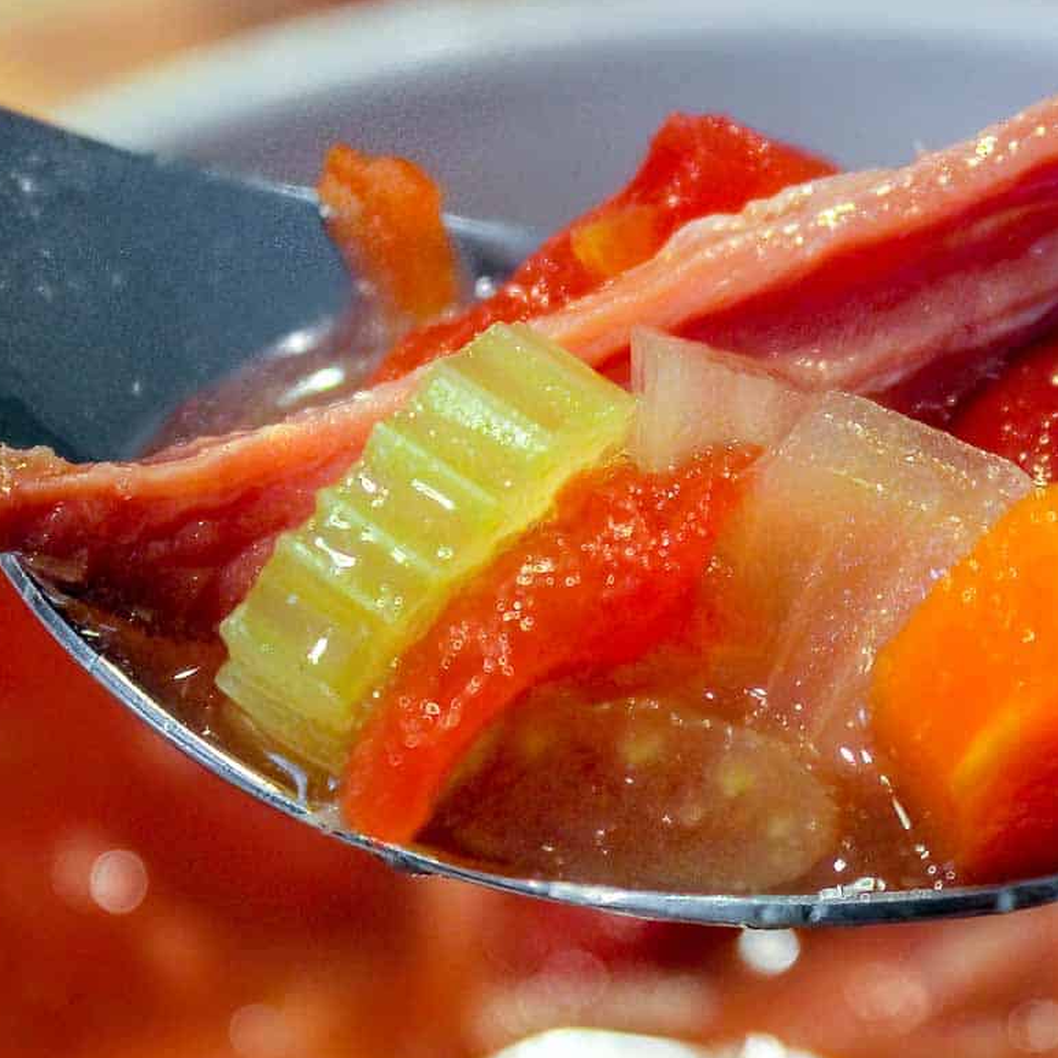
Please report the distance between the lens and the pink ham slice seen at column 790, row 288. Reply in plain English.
From where the picture was taken, the pink ham slice seen at column 790, row 288 is about 11.4 centimetres away.

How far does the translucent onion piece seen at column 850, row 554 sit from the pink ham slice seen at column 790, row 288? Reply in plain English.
The pink ham slice seen at column 790, row 288 and the translucent onion piece seen at column 850, row 554 are 1.4 centimetres apart.

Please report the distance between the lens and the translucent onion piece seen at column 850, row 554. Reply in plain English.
The translucent onion piece seen at column 850, row 554 is at a depth of 10.7 centimetres.

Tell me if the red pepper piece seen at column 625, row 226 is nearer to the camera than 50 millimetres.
nope

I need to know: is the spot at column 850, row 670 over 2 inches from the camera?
yep

